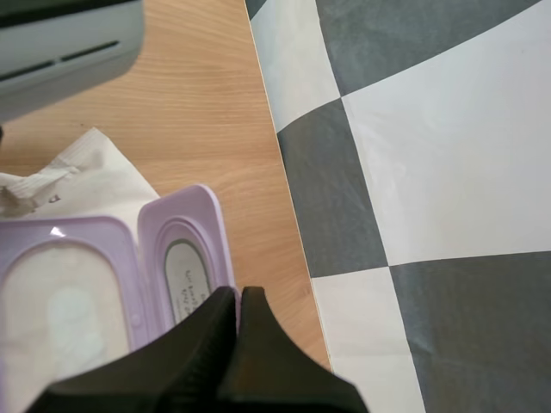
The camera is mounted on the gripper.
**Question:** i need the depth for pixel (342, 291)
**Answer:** 32.0cm

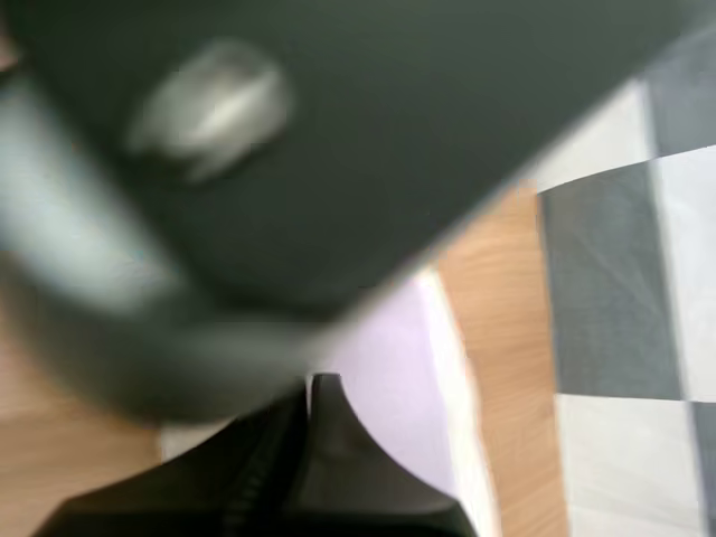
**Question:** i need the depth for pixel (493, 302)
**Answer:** 29.4cm

